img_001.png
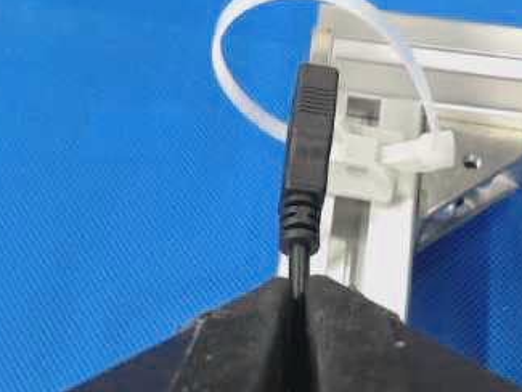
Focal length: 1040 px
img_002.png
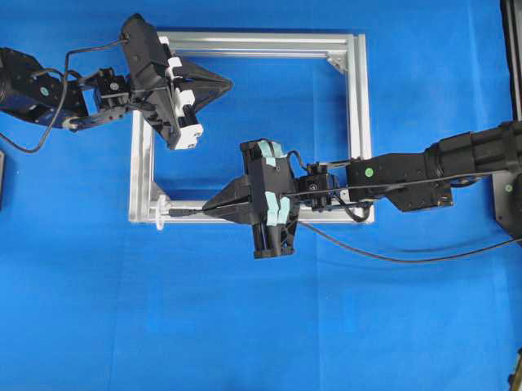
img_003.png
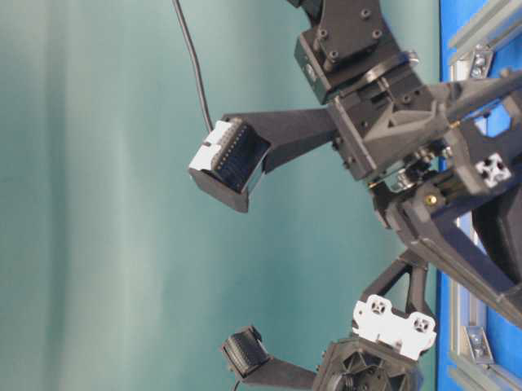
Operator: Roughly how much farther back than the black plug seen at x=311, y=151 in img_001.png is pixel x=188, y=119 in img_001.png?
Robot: approximately 124 mm
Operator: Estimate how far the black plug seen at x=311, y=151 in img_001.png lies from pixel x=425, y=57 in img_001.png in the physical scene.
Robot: approximately 109 mm
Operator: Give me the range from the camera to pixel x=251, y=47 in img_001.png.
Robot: approximately 295 mm
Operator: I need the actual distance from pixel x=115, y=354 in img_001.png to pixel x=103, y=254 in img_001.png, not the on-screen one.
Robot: approximately 27 mm
